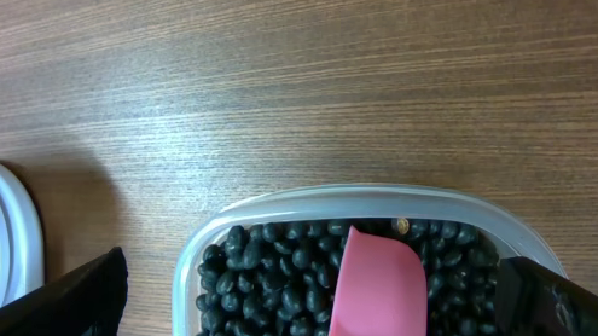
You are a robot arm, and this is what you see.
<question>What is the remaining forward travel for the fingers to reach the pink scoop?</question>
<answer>3.1 centimetres</answer>
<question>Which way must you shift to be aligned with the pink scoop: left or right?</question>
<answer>right</answer>
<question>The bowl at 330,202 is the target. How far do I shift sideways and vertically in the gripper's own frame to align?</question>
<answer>right 0.5 centimetres / down 2.2 centimetres</answer>
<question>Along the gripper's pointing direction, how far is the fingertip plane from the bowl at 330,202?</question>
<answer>6.1 centimetres</answer>
